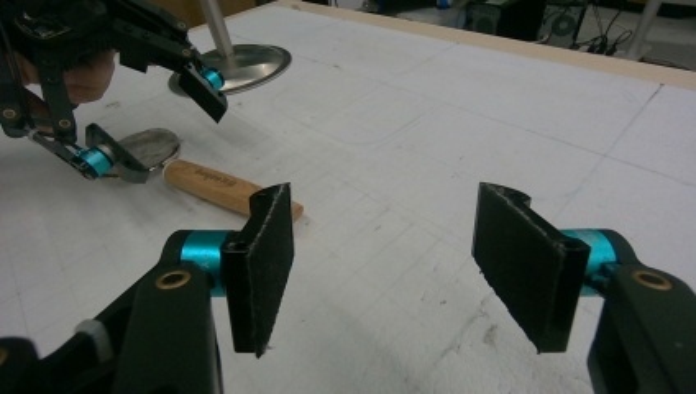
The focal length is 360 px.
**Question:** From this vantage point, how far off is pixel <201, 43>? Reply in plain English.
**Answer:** 53 centimeters, roughly.

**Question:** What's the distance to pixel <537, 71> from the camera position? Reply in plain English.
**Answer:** I'd estimate 34 centimeters.

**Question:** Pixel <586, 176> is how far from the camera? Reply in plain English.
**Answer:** About 22 centimeters from the camera.

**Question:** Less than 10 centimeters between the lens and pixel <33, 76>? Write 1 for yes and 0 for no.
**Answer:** 0

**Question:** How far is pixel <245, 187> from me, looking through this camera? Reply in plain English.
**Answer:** 22 centimeters from the camera.

